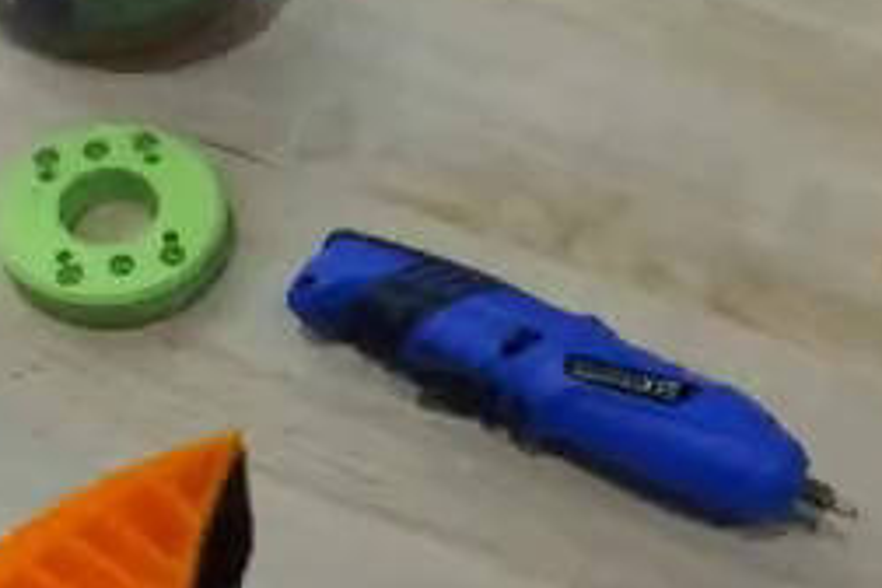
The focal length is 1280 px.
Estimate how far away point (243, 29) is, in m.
0.581
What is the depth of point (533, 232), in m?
0.545
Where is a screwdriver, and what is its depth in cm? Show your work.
Pixel: (554, 393)
Edge pixels: (302, 268), (833, 501)
Size in the image = √((833 − 302)² + (501 − 268)²) = 580 px
Physical size ≈ 22.2 cm
Distance = focal length × physical size / size in the image = 1280 × 22.2 / 580 = 49.0 cm
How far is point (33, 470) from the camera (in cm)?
46.6
